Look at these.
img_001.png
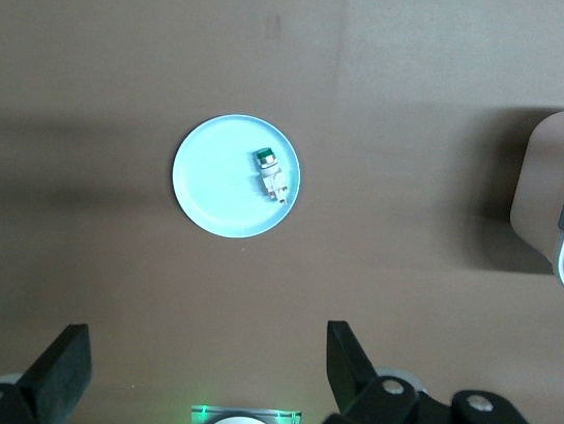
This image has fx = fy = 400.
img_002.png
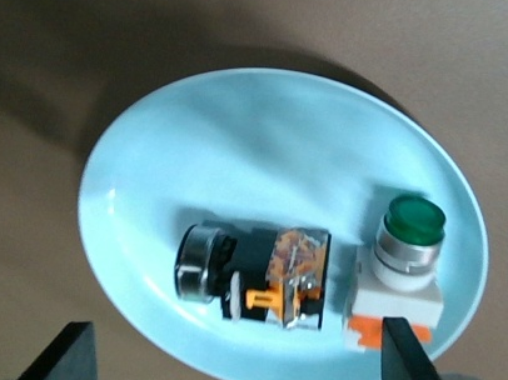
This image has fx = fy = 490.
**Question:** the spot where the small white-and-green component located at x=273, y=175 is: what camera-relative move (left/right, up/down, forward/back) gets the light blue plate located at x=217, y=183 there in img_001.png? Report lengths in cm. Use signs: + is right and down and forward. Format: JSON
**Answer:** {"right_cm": 7.8, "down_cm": -1.0, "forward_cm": -3.5}

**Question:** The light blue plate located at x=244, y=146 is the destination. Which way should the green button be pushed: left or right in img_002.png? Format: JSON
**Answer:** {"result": "left"}

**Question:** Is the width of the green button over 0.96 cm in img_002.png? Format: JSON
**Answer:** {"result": true}

